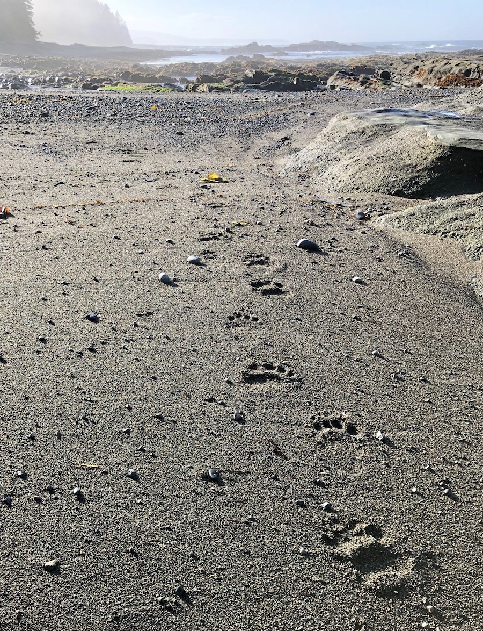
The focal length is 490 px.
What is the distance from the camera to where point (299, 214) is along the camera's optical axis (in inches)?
217

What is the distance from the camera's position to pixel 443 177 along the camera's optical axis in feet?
18.7

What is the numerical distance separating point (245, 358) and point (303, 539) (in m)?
1.30

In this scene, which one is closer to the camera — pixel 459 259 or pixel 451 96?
pixel 459 259

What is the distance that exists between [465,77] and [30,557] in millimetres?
22276

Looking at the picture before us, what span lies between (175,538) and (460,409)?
173 centimetres

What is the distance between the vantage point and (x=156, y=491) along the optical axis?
219 cm

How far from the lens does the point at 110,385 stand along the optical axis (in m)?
2.81

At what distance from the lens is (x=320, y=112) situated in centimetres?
1187

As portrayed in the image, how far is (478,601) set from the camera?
1.84 metres

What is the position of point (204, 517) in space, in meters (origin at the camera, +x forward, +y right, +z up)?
(2.10, -0.16, -0.86)

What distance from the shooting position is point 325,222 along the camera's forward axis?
5.32m

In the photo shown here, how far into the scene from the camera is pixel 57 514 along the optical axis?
2.06 m

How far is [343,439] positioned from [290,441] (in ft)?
0.91

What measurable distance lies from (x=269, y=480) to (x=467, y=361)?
5.49ft

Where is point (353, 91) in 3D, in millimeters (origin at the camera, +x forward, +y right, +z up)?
(18469, 4242, 8434)

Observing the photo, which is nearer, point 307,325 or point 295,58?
point 307,325

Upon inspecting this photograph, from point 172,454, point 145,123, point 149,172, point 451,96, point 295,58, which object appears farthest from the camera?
point 295,58

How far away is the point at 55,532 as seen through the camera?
6.53 ft

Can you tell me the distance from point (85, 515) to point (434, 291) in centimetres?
314

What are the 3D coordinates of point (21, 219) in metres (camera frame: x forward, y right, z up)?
(5.13, -2.30, 1.01)

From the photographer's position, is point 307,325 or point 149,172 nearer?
point 307,325

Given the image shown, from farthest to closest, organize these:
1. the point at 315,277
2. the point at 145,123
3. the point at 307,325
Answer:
the point at 145,123 > the point at 315,277 > the point at 307,325
